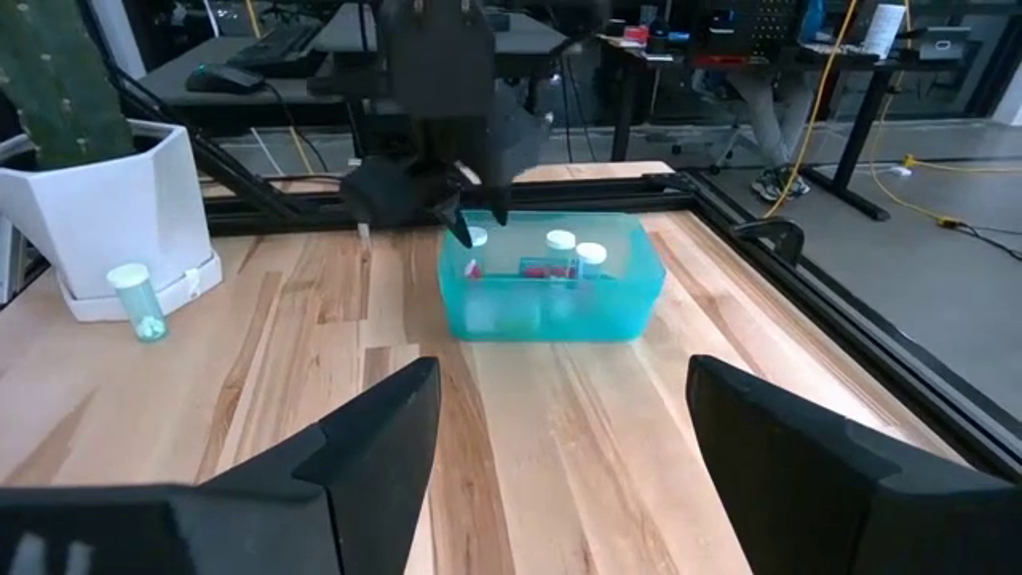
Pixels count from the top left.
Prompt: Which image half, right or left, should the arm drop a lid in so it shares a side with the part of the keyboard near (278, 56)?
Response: left

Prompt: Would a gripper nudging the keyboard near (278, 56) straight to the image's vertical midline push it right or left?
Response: right

